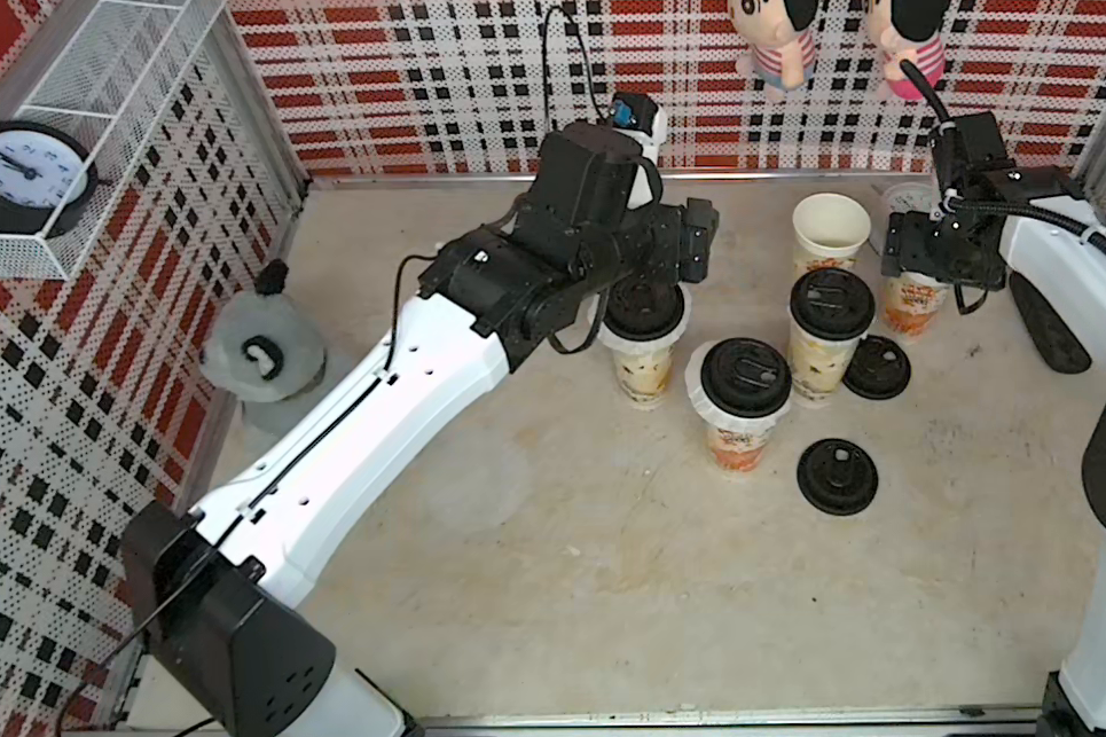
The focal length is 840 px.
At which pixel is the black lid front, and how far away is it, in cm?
(838, 477), 92.6 cm
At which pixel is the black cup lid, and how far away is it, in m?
(646, 306), 0.863 m
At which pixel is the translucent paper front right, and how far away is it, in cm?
(705, 404), 80.9 cm
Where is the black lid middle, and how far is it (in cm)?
(744, 375), 81.1 cm
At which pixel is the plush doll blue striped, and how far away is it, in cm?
(771, 10), 93.3 cm
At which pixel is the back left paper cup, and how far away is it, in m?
(826, 226), 0.977 m
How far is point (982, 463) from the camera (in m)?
0.95
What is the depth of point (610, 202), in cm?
56.6
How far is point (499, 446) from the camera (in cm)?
96.8
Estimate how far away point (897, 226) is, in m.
0.89
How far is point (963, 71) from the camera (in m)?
1.16
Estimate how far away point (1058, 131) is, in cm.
122.4
